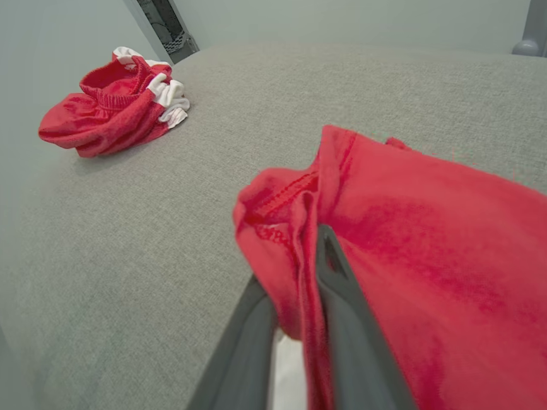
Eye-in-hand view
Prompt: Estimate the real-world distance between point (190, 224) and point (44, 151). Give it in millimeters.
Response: The distance of point (190, 224) from point (44, 151) is about 703 mm.

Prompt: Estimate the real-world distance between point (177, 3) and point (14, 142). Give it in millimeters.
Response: The distance of point (177, 3) from point (14, 142) is about 657 mm.

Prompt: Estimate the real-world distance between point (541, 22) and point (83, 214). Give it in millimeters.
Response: The distance of point (541, 22) from point (83, 214) is about 710 mm.

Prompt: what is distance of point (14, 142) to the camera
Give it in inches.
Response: In this image, the depth of point (14, 142) is roughly 28 in.

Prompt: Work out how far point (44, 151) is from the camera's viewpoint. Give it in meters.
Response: From the lens, point (44, 151) is about 0.76 m away.

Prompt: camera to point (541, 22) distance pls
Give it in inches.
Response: Relative to the camera, point (541, 22) sits at a depth of 18 in.

